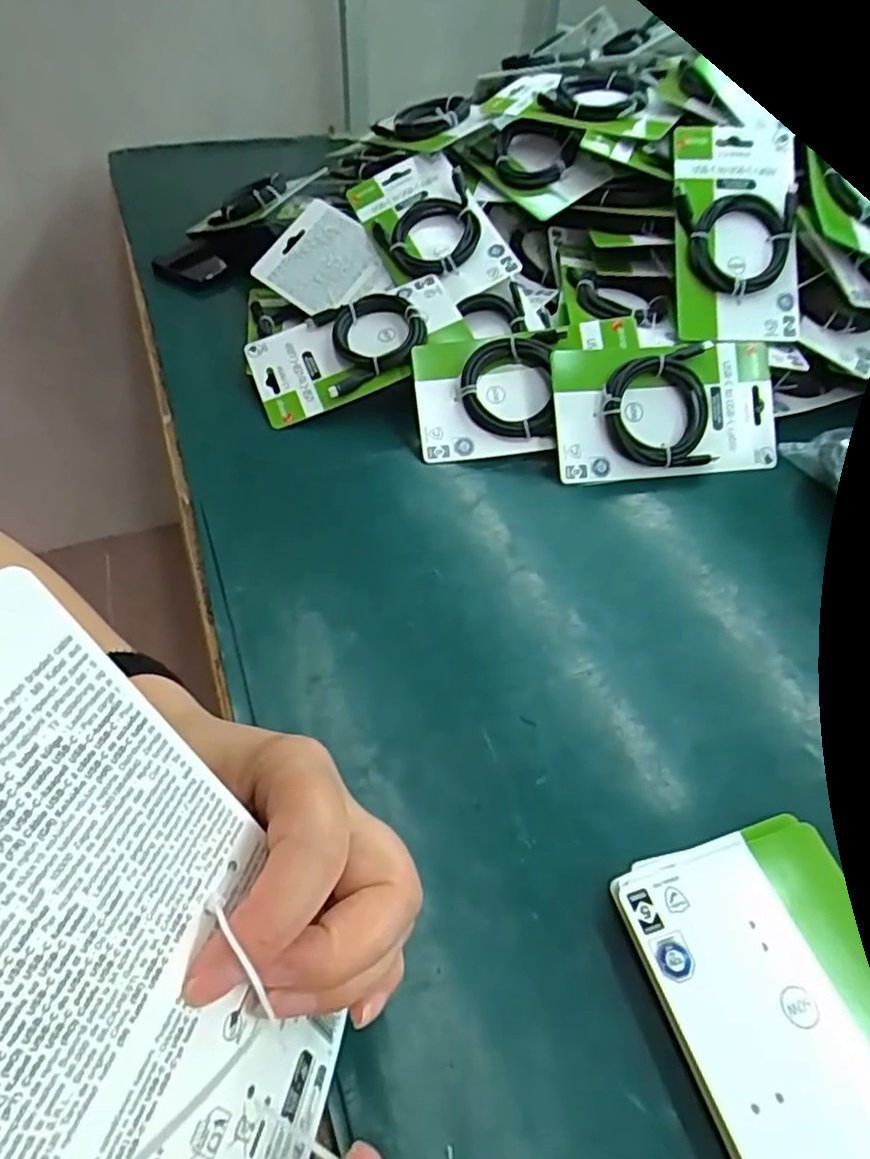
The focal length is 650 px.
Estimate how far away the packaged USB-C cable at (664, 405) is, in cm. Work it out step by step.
Opposite edges: (555, 419), (773, 403)
Actual span ≈ 16.9 cm
Apparent span = sqrt((773 - 555)^2 + (419 - 403)^2) = 219 px
Depth = focal length * actual span / apparent span = 650 * 16.9 / 219 = 50.2 cm
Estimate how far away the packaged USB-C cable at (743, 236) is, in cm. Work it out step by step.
Opposite edges: (733, 126), (737, 341)
Actual span ≈ 17.8 cm
Apparent span = sqrt((737 - 733)^2 + (341 - 126)^2) = 215 px
Depth = focal length * actual span / apparent span = 650 * 17.8 / 215 = 53.8 cm
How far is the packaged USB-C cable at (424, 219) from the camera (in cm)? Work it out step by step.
Opposite edges: (394, 164), (477, 295)
Actual span ≈ 14.1 cm
Apparent span = sqrt((477 - 394)^2 + (295 - 164)^2) = 155 px
Depth = focal length * actual span / apparent span = 650 * 14.1 / 155 = 59.1 cm
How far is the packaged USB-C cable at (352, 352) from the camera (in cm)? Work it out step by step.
Opposite edges: (246, 369), (443, 288)
Actual span ≈ 17.8 cm
Apparent span = sqrt((443 - 246)^2 + (369 - 288)^2) = 213 px
Depth = focal length * actual span / apparent span = 650 * 17.8 / 213 = 54.3 cm
